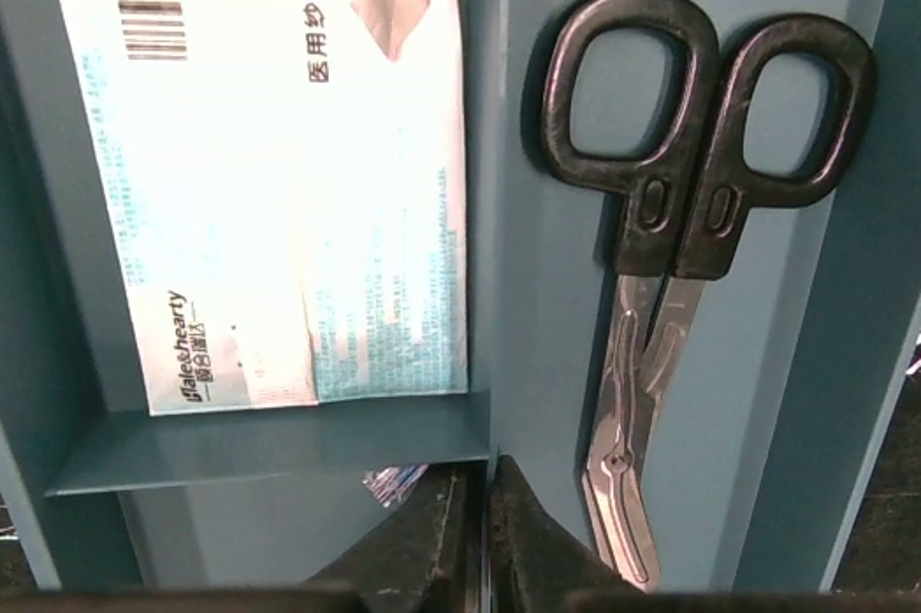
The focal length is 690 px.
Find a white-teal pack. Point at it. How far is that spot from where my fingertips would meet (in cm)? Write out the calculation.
Where the fingertips would meet: at (479, 469), depth ≈ 14.9 cm
White-teal pack: at (273, 97), depth ≈ 10.5 cm
Ahead = object depth − fingertip depth = 10.5 − 14.9 = -4.4 cm
Right of the fingertips ≈ -3.1 cm
Down from the fingertips ≈ -6.2 cm
Distance = √(ahead² + right² + down²) = √((-4.4)² + (-3.1)² + (-6.2)²) = 8.2 cm
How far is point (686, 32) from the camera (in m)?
0.11
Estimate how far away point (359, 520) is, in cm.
15.3
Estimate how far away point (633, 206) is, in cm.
12.6
